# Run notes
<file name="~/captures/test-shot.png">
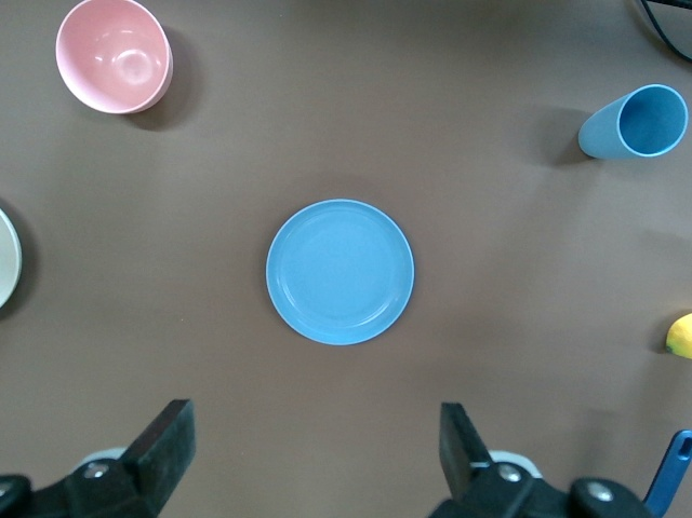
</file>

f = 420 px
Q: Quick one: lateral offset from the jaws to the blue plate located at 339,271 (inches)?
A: Right 0.1 inches
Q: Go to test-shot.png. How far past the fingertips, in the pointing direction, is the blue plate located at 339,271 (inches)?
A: 16.5 inches
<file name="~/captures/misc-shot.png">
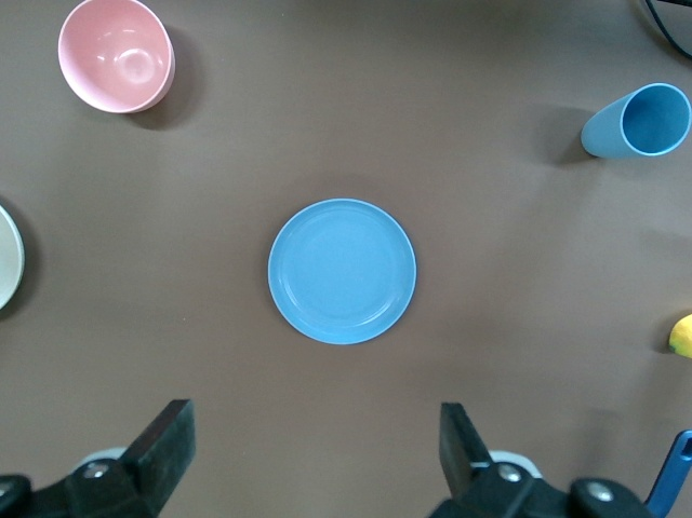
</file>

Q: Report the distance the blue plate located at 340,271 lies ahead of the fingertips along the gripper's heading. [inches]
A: 16.5 inches
